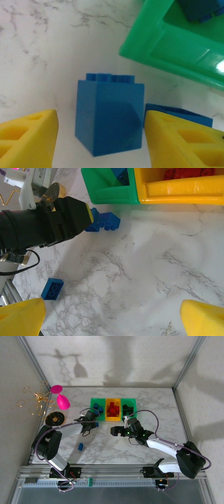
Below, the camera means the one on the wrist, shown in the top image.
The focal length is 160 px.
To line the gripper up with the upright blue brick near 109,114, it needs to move 0.4 cm to the right.
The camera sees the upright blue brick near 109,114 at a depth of 9.1 cm.
